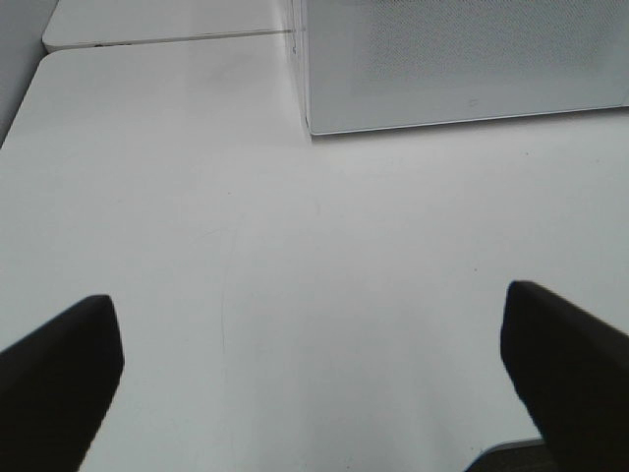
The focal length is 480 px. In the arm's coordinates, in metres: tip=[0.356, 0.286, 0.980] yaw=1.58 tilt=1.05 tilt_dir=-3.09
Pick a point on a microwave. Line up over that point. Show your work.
Microwave: at (463, 64)
Where the gripper would land: below the image
Offset right in the image ~ 0.147 m
Offset up in the image ~ 0.381 m
Image right, in the arm's axes = (cos(yaw), sin(yaw)) = (cos(1.58), sin(1.58)) = (-0.009, 1.000)
Image up, in the arm's axes = (-sin(yaw), cos(yaw)) = (-1.000, -0.009)
Move = offset right * image right + offset up * image up = 0.147 * (-0.009, 1.000) + 0.381 * (-1.000, -0.009) = (-0.382, 0.144) m
New position = tip + move = (0.356, 0.286) + (-0.382, 0.144) = (-0.026, 0.430) m
Length of the move = sqrt((-0.382)**2 + 0.144**2) = 0.408 m
Lined up before moving (within 0.02 m)? 0.408 >= 0.02, so no
